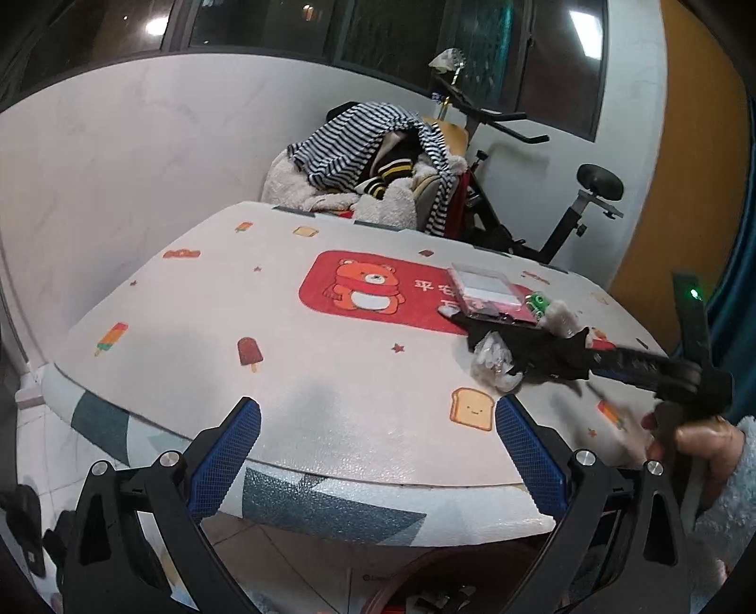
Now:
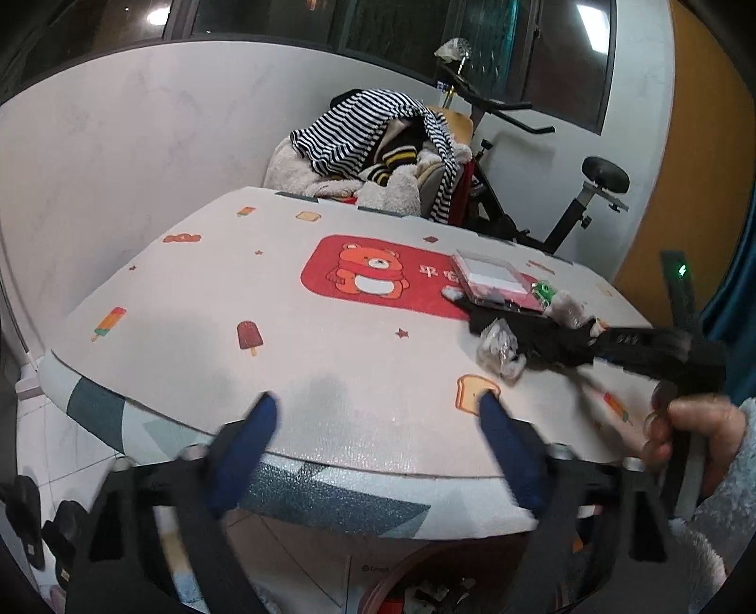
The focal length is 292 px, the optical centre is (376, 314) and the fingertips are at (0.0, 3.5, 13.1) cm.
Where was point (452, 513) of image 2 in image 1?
[449, 521]
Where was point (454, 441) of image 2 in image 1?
[449, 452]
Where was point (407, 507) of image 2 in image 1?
[403, 516]
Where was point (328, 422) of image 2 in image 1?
[326, 436]
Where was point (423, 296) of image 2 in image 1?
[419, 310]
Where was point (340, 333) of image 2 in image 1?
[337, 348]
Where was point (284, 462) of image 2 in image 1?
[285, 474]
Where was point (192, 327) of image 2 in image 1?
[192, 341]
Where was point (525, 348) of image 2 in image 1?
[520, 361]
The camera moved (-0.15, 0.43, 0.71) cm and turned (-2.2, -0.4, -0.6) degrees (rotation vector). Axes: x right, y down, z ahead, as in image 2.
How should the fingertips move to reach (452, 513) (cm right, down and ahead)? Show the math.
Same point in image 1: (449, 521)
Lens distortion: too large to triangulate
Depth by eye ~ 14.7 cm
Right of the camera ~ 4.8 cm
Down from the camera ~ 12.5 cm
Offset = (right, down, depth) - fingertips = (4.8, 12.5, 14.7) - (0.0, 3.5, 13.1) = (4.8, 9.0, 1.6) cm
Would the fingertips close on that exact spot? no
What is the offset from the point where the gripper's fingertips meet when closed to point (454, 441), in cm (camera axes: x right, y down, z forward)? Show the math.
Same point in image 1: (449, 452)
Lens distortion: too large to triangulate
Depth by eye ~ 18.8 cm
Right of the camera ~ 5.6 cm
Down from the camera ~ 9.0 cm
Offset = (right, down, depth) - fingertips = (5.6, 9.0, 18.8) - (0.0, 3.5, 13.1) = (5.6, 5.5, 5.7) cm
Would the fingertips close on that exact spot? no
